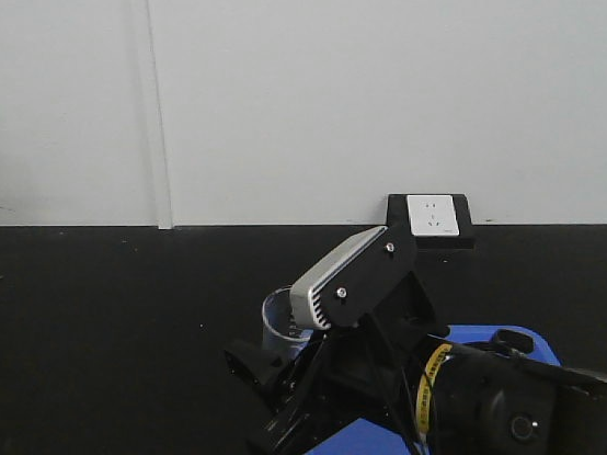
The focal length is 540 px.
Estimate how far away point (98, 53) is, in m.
0.93
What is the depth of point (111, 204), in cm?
104.9
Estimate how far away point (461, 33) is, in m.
0.92
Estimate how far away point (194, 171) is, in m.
1.02
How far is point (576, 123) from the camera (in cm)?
98.6
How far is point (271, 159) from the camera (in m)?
1.01
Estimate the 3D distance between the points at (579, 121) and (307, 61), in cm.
50.9
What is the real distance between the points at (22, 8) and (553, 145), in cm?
96.9
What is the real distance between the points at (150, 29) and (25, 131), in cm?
31.2
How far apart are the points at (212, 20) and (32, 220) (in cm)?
54.2
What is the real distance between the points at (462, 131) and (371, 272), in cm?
76.3
